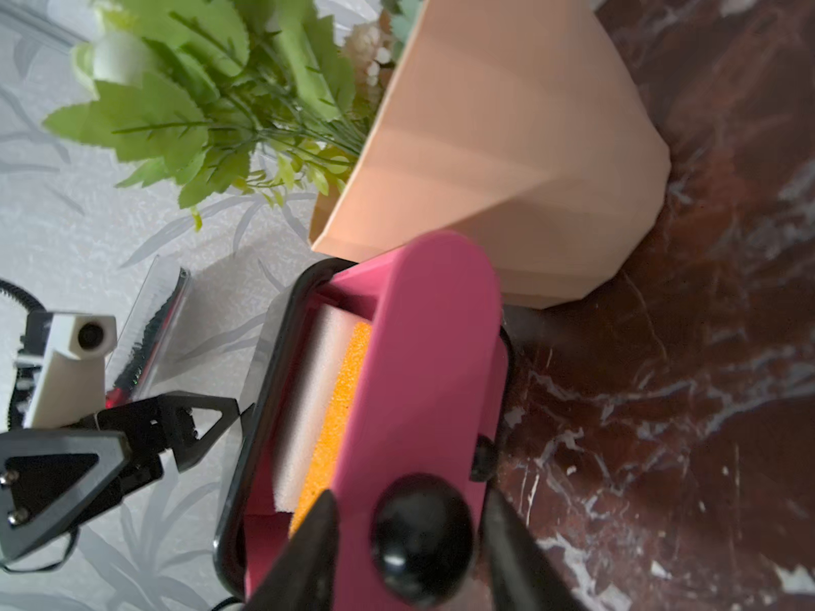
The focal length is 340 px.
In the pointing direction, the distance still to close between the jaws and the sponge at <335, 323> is 11.7 centimetres.
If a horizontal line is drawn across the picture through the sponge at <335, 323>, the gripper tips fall below it.
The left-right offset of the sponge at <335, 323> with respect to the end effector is 4.5 centimetres left.
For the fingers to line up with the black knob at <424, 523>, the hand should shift 0.4 centimetres right.
